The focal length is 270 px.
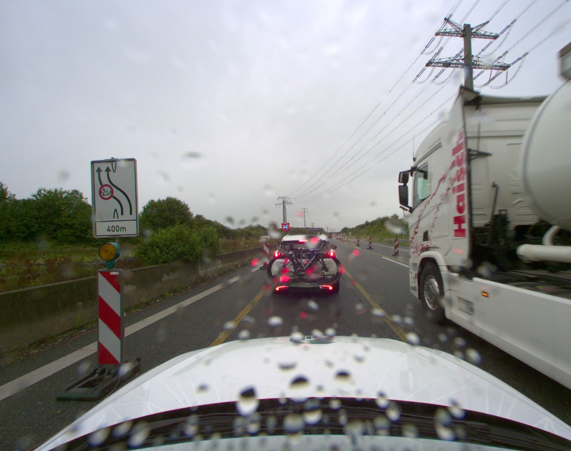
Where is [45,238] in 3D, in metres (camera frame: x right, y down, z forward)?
(-41.01, 2.29, 49.98)

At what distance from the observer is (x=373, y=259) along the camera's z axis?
16.1 metres

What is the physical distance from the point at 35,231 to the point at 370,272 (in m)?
58.7

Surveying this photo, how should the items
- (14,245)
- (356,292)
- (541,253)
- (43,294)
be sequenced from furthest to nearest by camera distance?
(14,245) → (356,292) → (43,294) → (541,253)

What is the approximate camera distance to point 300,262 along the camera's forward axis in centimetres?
612

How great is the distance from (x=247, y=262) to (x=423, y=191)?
35.9ft

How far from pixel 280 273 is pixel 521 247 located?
4720 millimetres

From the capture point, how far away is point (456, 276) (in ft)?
11.8

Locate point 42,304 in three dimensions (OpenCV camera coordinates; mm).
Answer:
(-3688, 1207, 4401)

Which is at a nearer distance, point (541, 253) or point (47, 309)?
point (541, 253)

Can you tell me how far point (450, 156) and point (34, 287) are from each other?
714 cm

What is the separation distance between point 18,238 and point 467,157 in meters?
64.7

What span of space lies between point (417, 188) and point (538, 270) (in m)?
2.25

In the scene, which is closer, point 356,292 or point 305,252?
point 305,252

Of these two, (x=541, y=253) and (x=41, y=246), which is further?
(x=41, y=246)

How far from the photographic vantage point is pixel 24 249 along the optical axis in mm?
45873

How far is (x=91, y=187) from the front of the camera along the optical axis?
7463 mm

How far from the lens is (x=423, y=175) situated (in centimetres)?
500

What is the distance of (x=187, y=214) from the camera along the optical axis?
230 ft

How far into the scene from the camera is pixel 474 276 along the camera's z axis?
3351 mm

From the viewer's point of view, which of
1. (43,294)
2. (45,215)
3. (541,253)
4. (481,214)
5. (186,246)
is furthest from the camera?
(45,215)

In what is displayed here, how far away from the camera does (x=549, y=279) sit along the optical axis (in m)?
2.86

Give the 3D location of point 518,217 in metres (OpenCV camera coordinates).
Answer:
(3.00, -0.10, 3.19)
